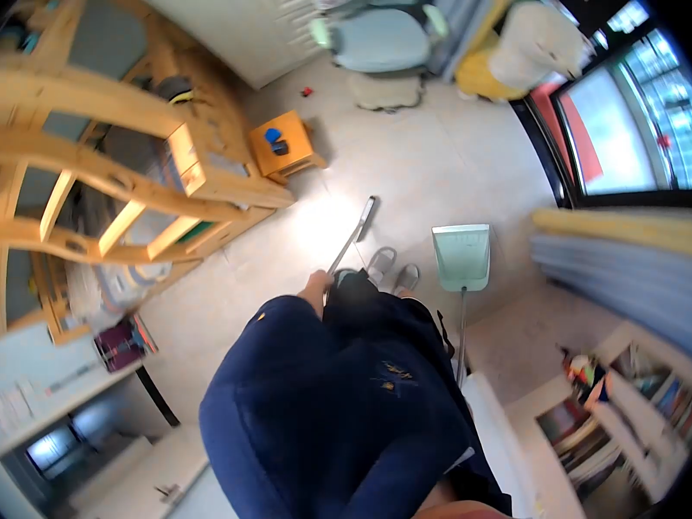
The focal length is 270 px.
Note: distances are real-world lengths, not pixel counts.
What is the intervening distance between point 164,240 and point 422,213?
1.326 metres

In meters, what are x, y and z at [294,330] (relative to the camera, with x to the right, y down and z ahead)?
(-0.052, 0.072, 0.260)

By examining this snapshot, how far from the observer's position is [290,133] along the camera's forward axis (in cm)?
117.9

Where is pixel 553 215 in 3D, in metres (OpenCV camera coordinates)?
(1.325, -0.287, 1.293)

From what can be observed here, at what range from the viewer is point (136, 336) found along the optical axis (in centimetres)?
185.9

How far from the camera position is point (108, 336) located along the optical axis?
1.548 m

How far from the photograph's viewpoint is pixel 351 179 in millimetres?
1465

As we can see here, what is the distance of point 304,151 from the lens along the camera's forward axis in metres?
1.218

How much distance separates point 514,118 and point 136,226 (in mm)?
2469

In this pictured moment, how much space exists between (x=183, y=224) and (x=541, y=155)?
2047 millimetres

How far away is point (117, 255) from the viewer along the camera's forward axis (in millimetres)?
1205

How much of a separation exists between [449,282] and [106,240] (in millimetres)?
1417

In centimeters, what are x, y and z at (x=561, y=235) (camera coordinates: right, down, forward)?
(134.5, -16.0, 124.6)

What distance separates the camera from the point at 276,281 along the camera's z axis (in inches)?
57.56

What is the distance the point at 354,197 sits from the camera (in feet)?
4.797

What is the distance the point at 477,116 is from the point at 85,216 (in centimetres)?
278.8

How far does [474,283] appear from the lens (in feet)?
3.502
